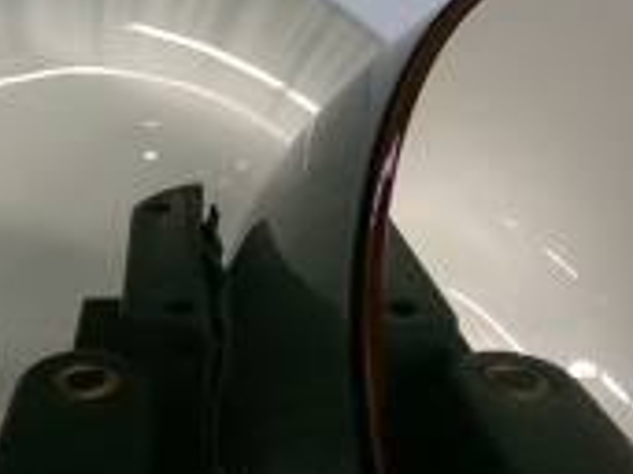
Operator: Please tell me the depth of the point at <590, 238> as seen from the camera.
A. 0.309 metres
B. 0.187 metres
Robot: B
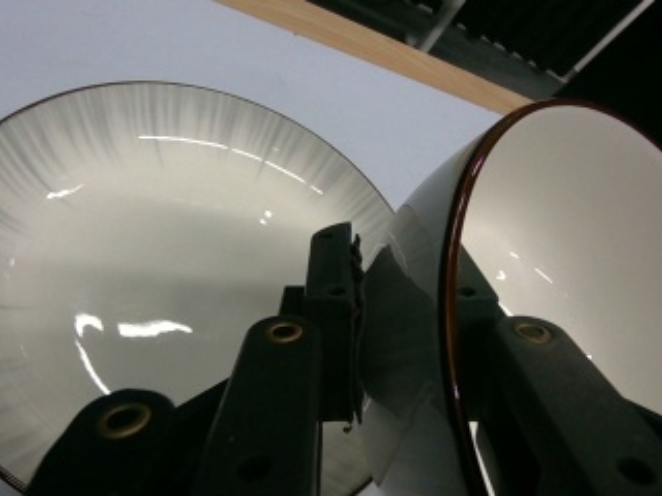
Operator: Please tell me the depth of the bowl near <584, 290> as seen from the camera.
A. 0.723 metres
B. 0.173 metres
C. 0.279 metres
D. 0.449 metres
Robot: B
